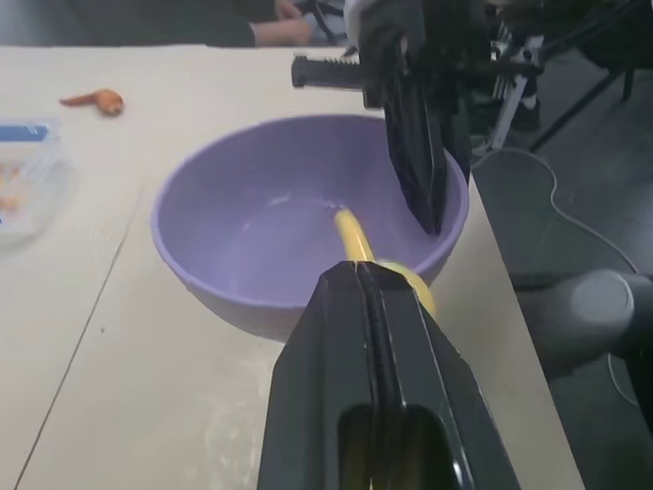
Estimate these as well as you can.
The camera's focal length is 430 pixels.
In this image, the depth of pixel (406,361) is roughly 0.062 meters.
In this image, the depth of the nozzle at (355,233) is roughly 0.142 meters.
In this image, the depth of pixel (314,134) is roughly 0.235 meters.
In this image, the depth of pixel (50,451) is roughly 0.262 meters.
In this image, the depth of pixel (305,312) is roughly 0.074 meters.
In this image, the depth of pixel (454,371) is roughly 0.064 meters.
